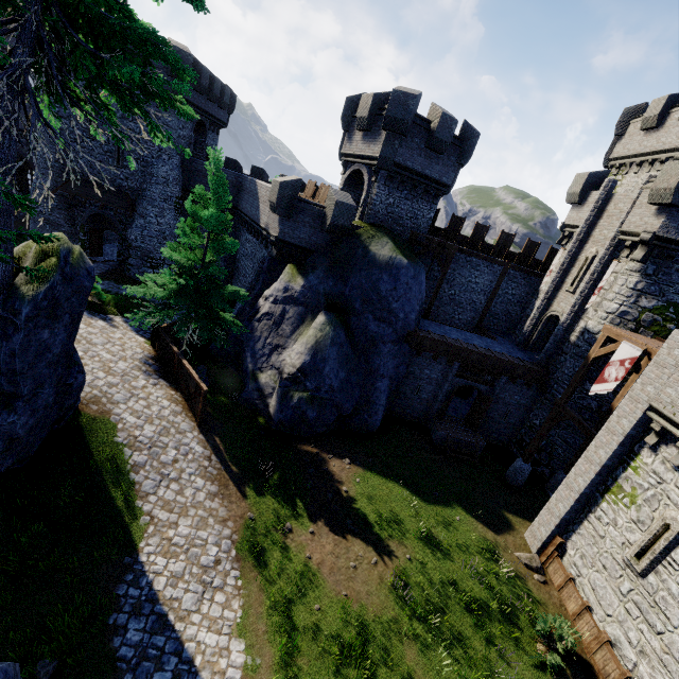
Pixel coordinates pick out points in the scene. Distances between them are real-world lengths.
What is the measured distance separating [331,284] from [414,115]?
1007cm

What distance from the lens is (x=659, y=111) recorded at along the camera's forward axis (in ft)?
73.3

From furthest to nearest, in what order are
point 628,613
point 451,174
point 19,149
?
1. point 19,149
2. point 451,174
3. point 628,613

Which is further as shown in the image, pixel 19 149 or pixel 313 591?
pixel 19 149

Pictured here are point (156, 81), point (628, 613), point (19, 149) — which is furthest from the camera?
point (19, 149)

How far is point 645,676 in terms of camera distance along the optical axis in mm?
10344

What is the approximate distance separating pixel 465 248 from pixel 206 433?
68.3 ft

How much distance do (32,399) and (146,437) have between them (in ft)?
19.2

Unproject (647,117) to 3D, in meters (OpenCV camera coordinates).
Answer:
(21.02, -15.16, 23.16)

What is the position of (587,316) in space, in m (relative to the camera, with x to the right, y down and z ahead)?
(14.06, -1.29, 19.27)

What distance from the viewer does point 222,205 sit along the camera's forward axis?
16469 millimetres

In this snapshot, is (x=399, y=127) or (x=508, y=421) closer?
(x=399, y=127)

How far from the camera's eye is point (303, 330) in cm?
1852

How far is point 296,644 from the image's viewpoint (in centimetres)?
951

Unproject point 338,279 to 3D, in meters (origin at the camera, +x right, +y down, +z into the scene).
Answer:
(-0.03, -3.39, 19.20)

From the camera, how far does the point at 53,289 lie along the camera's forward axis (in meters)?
7.15

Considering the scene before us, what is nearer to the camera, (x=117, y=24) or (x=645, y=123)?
(x=117, y=24)

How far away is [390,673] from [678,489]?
417 inches

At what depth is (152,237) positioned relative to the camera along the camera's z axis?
92.0 ft

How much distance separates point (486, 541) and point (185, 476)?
12980 millimetres

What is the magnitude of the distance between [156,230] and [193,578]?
26.2 m

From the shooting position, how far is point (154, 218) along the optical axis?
2764 cm

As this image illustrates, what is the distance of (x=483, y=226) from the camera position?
982 inches
